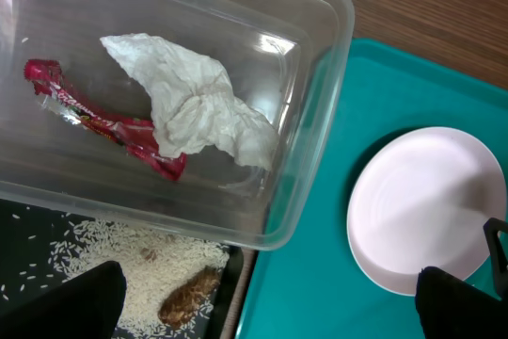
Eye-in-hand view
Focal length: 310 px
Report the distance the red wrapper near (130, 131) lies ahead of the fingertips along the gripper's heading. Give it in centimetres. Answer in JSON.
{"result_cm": 17.2}
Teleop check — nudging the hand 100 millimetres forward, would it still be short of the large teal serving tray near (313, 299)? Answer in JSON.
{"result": true}
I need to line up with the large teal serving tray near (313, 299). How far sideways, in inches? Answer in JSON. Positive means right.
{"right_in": 1.9}
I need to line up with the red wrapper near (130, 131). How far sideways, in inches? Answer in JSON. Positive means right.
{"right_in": -4.6}
